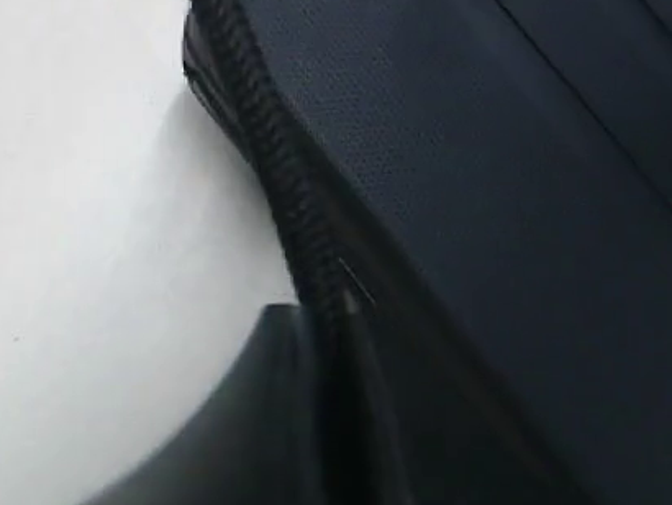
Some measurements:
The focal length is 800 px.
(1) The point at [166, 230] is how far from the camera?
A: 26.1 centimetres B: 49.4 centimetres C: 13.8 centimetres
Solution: A
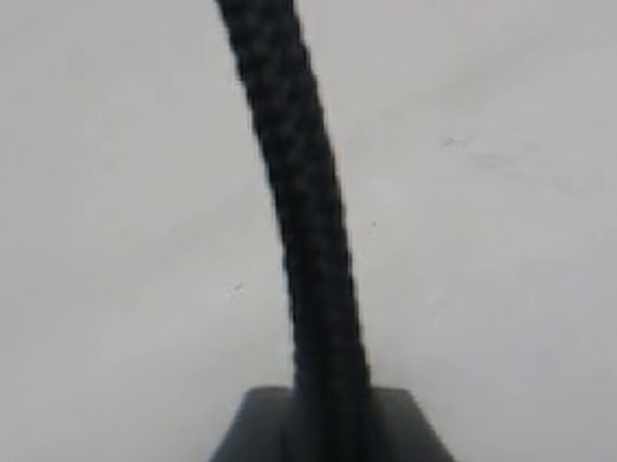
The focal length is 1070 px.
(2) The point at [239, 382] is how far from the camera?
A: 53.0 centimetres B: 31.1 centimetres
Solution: B
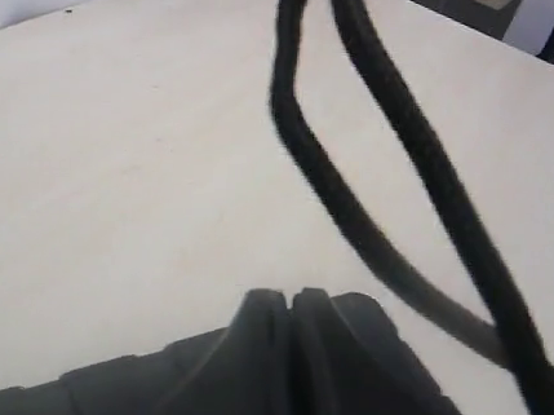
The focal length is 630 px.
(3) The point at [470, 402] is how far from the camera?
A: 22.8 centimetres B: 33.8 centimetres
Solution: B
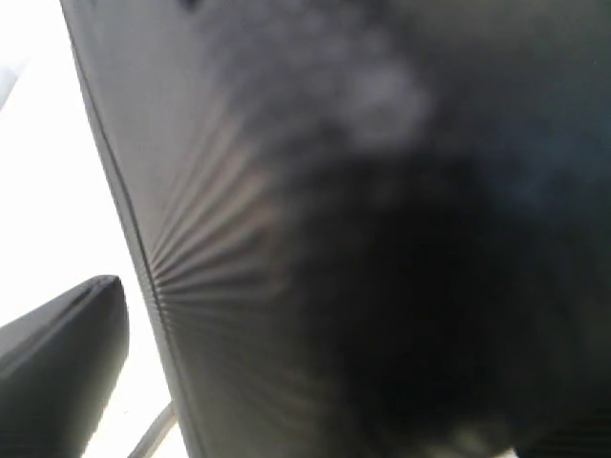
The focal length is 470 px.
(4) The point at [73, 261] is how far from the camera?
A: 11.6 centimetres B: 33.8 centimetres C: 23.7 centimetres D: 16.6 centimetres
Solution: B
